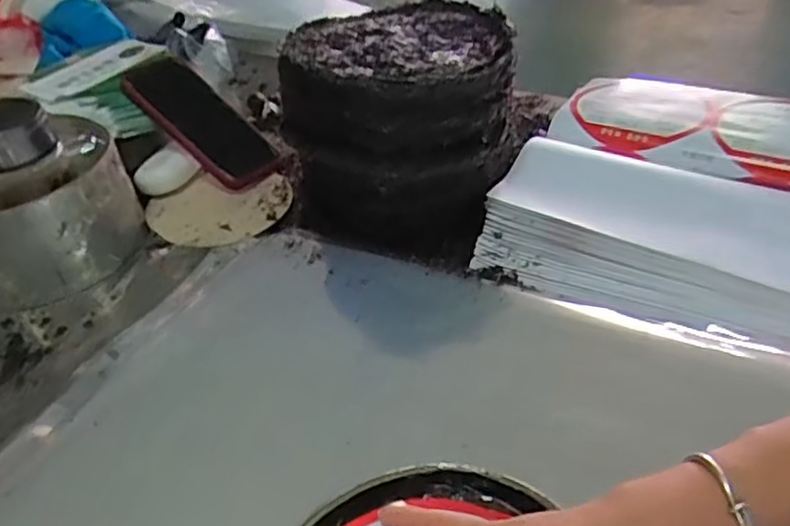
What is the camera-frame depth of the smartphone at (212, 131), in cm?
72.4
